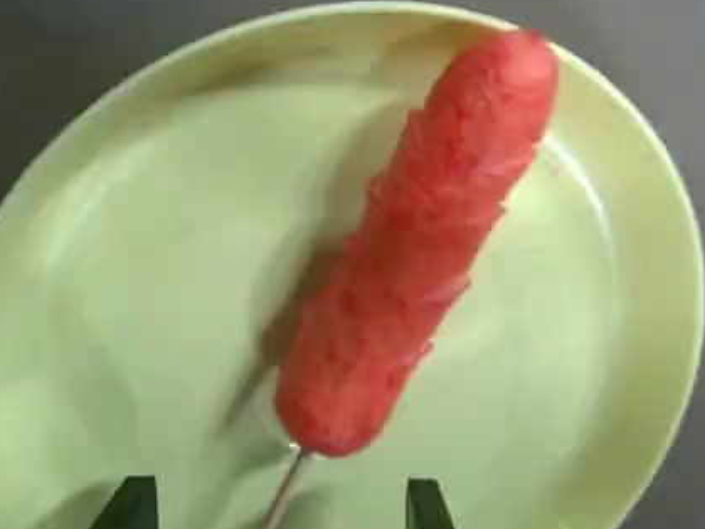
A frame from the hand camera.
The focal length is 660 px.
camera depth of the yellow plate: 14.5 centimeters
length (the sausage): 9.1 centimeters
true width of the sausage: 2.3 centimeters
